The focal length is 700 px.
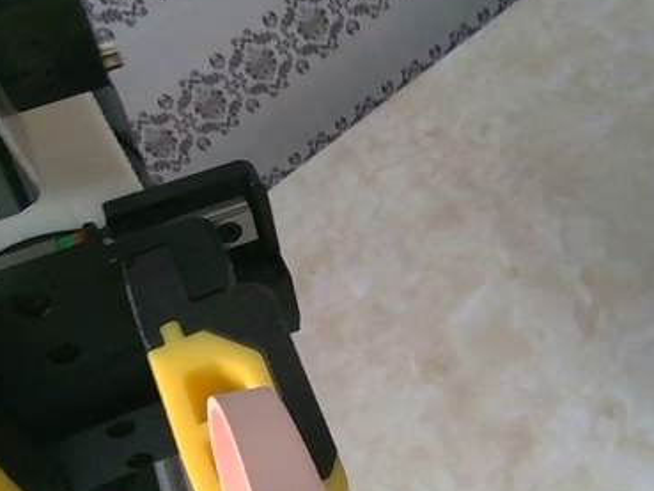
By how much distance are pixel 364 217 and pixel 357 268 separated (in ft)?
0.171

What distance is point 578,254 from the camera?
18.28 inches

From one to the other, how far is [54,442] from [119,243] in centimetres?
5.4

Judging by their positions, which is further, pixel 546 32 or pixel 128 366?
pixel 546 32

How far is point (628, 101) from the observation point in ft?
1.703

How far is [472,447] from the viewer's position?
42.1 centimetres

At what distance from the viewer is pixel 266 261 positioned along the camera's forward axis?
0.163 meters

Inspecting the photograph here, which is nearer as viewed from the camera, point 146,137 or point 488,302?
point 488,302

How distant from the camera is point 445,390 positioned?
454 millimetres

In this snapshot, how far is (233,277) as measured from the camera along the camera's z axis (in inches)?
5.32

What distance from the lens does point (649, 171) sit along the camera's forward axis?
0.475m

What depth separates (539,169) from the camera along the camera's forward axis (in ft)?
1.720

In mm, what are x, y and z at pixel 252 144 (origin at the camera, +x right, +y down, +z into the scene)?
(-74, -99, 716)

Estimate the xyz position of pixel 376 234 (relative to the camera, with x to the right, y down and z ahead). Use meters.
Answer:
(0.041, -0.008, 0.570)

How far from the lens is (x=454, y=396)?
1.472 ft

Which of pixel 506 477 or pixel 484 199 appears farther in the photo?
pixel 484 199

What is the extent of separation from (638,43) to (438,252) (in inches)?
8.95

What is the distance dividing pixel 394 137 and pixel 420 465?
30.5 centimetres

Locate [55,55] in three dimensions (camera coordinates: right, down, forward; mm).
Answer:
(-41, -29, 112)

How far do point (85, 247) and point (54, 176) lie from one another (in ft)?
0.051

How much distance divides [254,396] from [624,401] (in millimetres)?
359

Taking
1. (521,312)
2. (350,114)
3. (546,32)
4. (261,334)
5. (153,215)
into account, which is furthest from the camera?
(350,114)

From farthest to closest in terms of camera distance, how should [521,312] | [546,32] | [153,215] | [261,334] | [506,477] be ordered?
[546,32] → [521,312] → [506,477] → [153,215] → [261,334]
